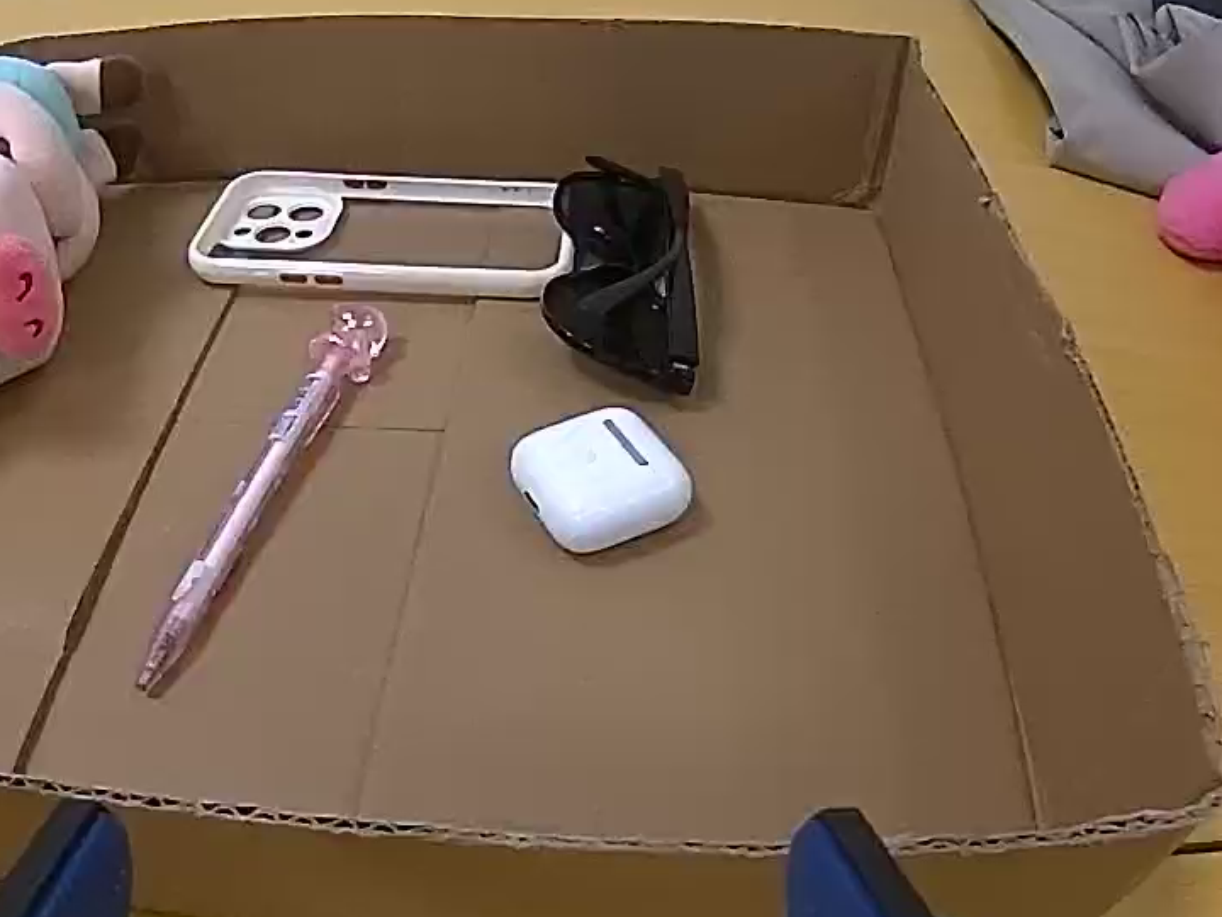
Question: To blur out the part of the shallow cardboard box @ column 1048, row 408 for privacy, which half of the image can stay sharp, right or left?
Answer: left

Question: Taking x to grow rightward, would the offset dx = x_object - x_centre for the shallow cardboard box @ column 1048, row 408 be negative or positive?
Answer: positive

